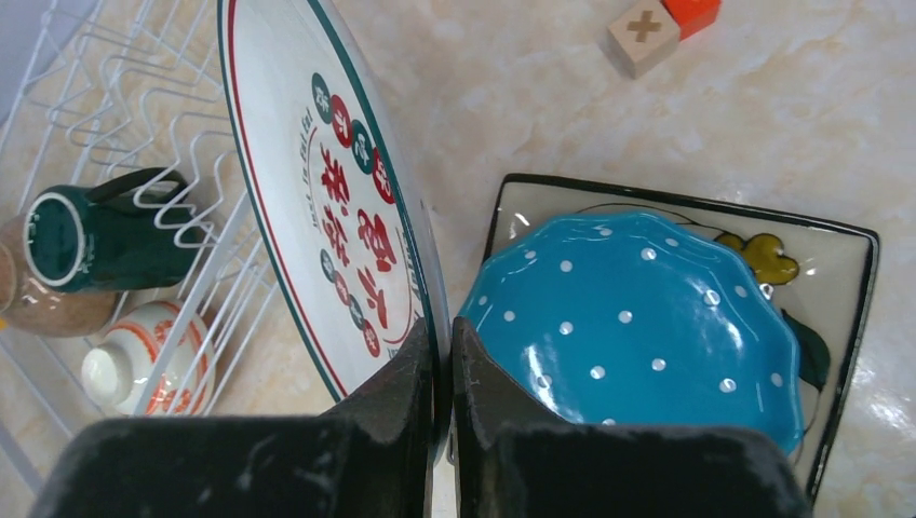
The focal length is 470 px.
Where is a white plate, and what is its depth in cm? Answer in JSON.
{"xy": [335, 200], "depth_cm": 20.1}
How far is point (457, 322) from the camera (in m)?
0.136
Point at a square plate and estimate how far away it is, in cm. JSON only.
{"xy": [819, 270], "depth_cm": 25.3}
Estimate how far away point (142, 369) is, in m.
0.367
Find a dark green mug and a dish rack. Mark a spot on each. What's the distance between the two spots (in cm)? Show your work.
Dark green mug: at (99, 248), depth: about 33.8 cm
Dish rack: at (119, 112), depth: about 48.2 cm
Gap in the image plane: about 17.2 cm
Depth gap = 48.2 - 33.8 = 14.4 cm
Distance = sqrt(gap in the image plane^2 + depth gap^2) = sqrt(17.2^2 + 14.4^2) = 22.4 cm
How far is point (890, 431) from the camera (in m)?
0.257
